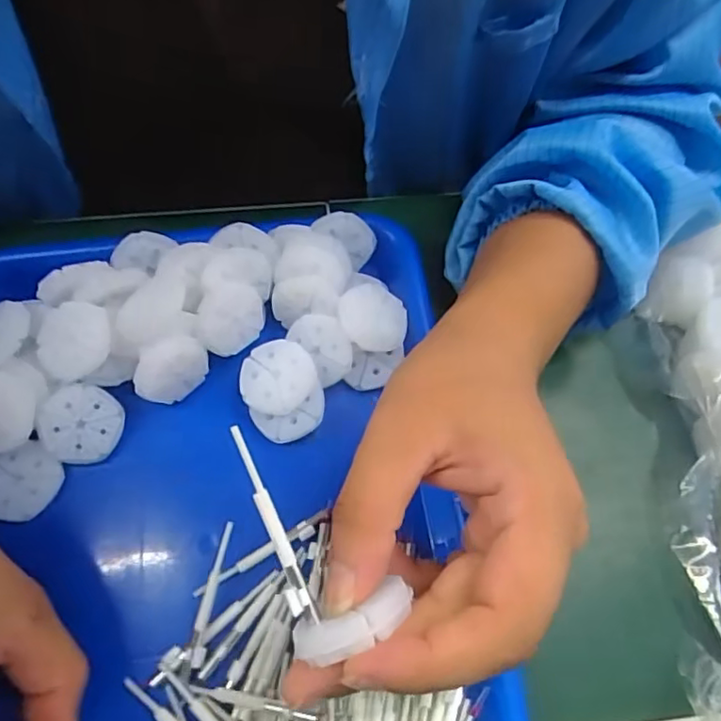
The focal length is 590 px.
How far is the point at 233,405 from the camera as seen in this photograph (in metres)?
0.31

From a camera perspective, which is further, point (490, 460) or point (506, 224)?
point (506, 224)

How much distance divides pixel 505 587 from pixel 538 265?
14.5cm

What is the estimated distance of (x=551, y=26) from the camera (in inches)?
10.40

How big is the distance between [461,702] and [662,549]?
0.13 m

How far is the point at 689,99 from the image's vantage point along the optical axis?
11.72 inches

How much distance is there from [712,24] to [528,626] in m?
0.28

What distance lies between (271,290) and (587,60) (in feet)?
0.64

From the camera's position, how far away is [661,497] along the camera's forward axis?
30.4cm

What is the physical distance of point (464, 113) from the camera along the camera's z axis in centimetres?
31.9

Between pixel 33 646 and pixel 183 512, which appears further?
pixel 183 512

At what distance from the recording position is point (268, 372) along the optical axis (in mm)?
298

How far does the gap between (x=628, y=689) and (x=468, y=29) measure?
309 millimetres

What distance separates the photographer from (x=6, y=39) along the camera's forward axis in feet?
0.81

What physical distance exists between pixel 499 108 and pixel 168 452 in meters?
0.25

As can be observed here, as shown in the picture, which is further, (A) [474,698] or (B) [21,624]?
(A) [474,698]

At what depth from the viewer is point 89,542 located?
28.1 centimetres

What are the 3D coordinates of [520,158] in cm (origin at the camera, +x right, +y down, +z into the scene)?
(7.8, -9.8, 28.8)

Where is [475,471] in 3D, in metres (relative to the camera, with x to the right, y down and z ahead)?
(0.037, 0.036, 0.192)

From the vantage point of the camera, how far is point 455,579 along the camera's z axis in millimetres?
190

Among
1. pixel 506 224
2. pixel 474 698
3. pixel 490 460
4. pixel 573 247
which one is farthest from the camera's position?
pixel 506 224

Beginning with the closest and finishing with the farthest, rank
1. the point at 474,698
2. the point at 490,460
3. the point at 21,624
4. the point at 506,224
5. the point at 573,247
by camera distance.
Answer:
the point at 490,460 → the point at 21,624 → the point at 474,698 → the point at 573,247 → the point at 506,224

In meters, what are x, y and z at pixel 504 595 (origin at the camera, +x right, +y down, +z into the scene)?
(0.040, 0.066, 0.166)
